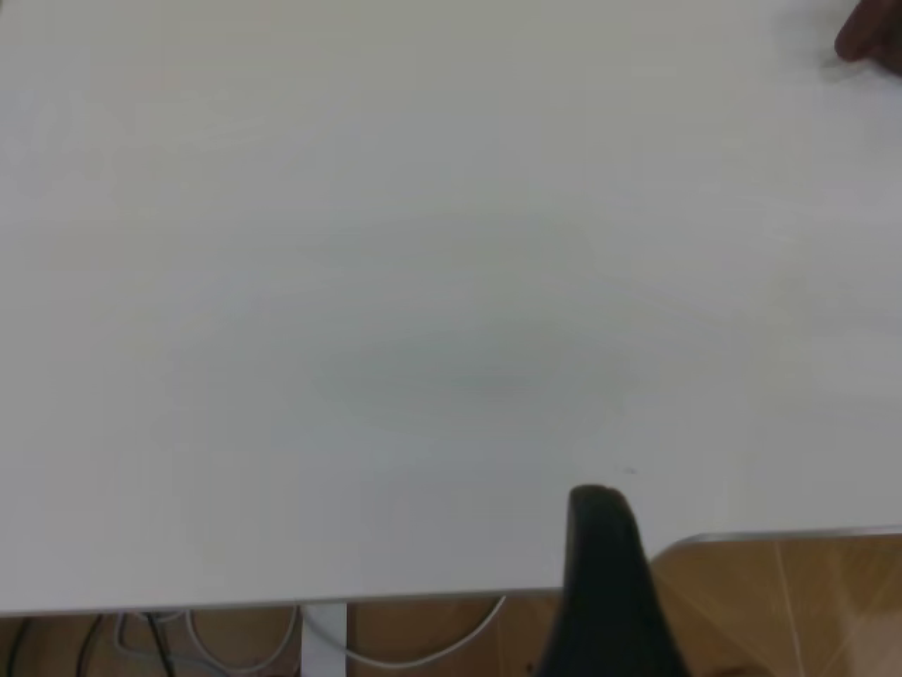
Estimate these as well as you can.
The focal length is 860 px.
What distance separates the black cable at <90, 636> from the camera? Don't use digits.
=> forty-nine inches
